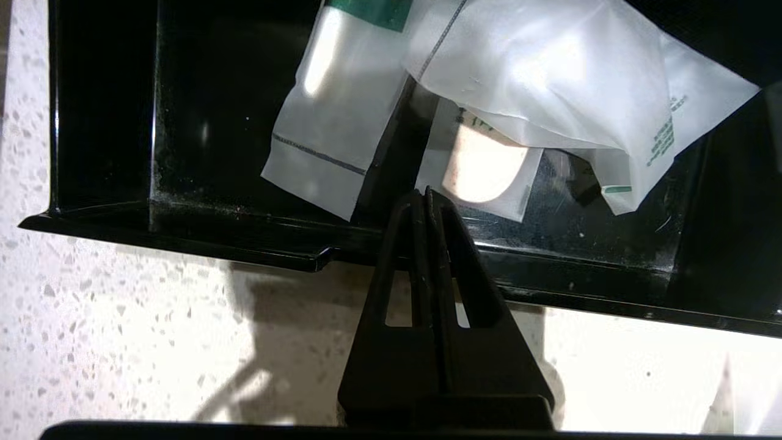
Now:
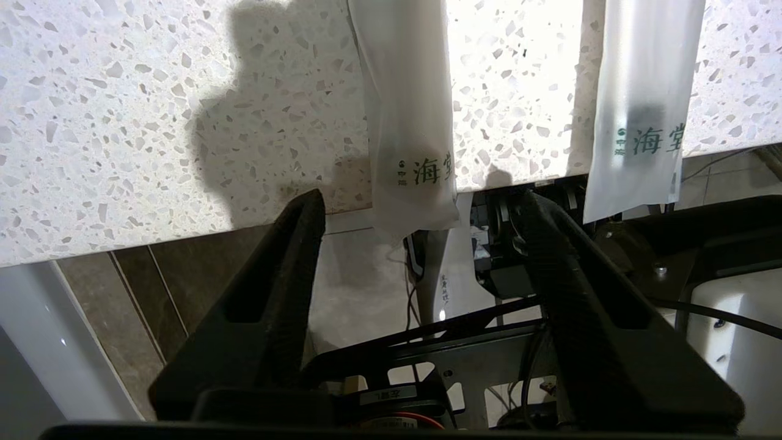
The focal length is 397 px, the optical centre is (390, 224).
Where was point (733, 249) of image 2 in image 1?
out of view
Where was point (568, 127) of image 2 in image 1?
out of view
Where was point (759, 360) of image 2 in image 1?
out of view
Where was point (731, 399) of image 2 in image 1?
on the gripper
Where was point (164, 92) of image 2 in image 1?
out of view
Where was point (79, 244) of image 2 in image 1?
out of view
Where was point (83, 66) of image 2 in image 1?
out of view
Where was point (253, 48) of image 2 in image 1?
out of view
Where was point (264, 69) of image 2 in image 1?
out of view
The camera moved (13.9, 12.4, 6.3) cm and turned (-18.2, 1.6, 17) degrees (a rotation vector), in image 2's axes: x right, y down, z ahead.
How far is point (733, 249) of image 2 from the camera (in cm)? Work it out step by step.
Match in image 1: out of view, so can't triangulate
Estimated depth ~ 31.4 cm
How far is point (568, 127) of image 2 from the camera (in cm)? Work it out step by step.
Match in image 1: out of view, so can't triangulate
Estimated depth ~ 14.7 cm
